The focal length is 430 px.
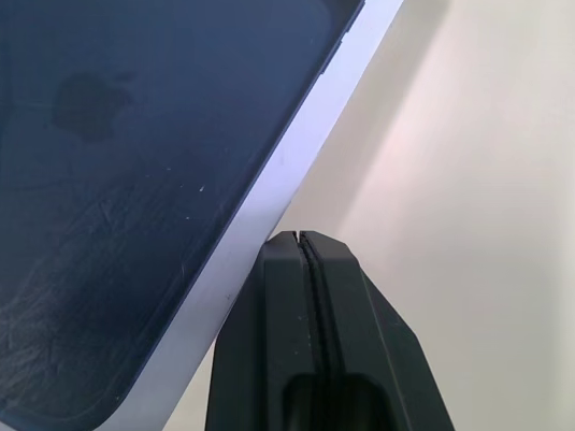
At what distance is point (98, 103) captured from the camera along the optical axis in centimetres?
9.3

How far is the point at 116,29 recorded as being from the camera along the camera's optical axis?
0.099m

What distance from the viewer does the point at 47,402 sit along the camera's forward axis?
2.90 inches

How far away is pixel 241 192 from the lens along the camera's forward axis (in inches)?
3.69

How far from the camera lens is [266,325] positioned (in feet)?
0.212

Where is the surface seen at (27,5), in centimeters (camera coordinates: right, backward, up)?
(-6.1, -9.5, 5.0)

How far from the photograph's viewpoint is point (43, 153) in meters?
0.088

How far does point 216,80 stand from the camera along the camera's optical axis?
0.329 ft

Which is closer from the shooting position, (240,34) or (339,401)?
(339,401)

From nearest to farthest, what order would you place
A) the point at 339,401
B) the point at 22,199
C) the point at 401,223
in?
the point at 339,401 < the point at 22,199 < the point at 401,223

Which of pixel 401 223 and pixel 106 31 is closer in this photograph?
pixel 106 31

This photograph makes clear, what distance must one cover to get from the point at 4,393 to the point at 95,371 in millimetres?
16

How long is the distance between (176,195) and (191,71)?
0.031 m

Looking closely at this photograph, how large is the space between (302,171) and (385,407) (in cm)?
5.5

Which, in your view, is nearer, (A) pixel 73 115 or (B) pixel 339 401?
(B) pixel 339 401

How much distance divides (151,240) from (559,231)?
0.143 m

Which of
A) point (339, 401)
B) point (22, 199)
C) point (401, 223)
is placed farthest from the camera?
point (401, 223)

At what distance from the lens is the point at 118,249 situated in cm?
8.5

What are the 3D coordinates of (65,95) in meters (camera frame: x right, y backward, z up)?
(-0.050, -0.092, 0.027)

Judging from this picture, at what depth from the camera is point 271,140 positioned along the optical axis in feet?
0.323

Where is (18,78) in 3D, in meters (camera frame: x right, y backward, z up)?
(-0.060, -0.090, 0.031)

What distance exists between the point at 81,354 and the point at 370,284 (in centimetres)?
5.6

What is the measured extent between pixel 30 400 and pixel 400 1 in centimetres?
12.7
